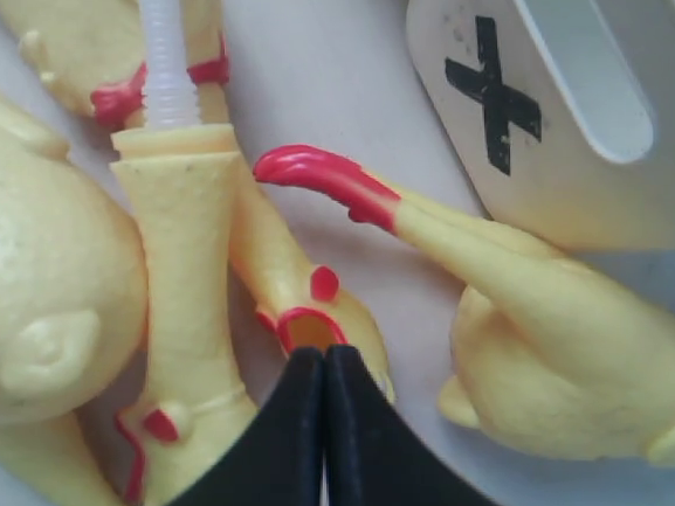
Prompt: How far back from the lens is the spot at pixel 646,366, in mm? A rough figure will do.
Response: Around 195 mm

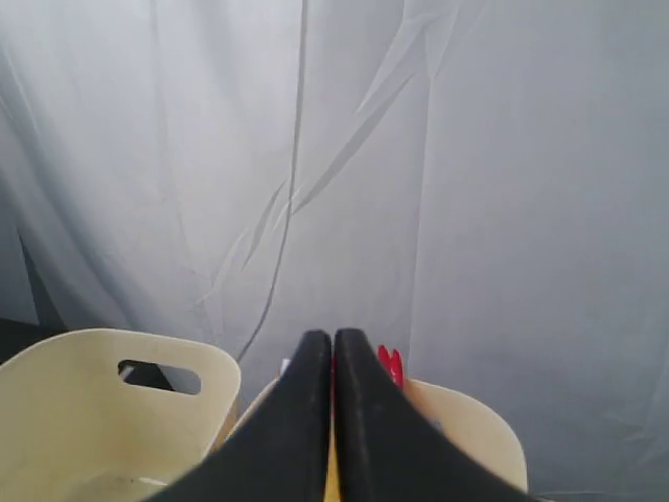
Prompt: How far back from the lens is the spot at pixel 142,20, in mm? A rough figure will do.
Response: Around 549 mm

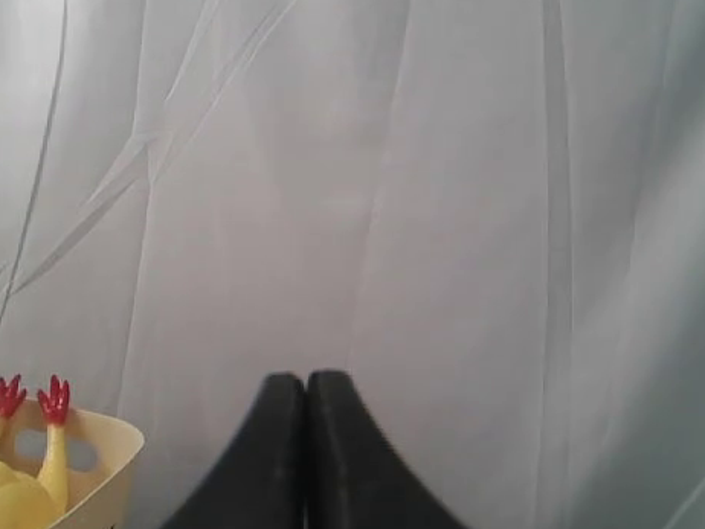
Prompt: How far back from the lens is the spot at pixel 170,90, in mm? A rough figure will do.
Response: Around 803 mm

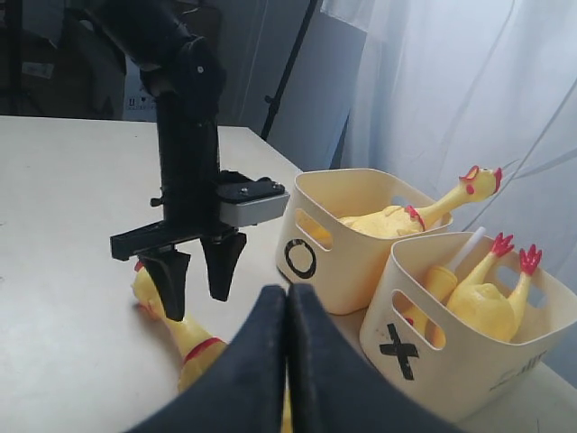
Prompt: How far back from the lens is the spot at pixel 372,188, in mm? A rough figure will do.
Response: Around 780 mm

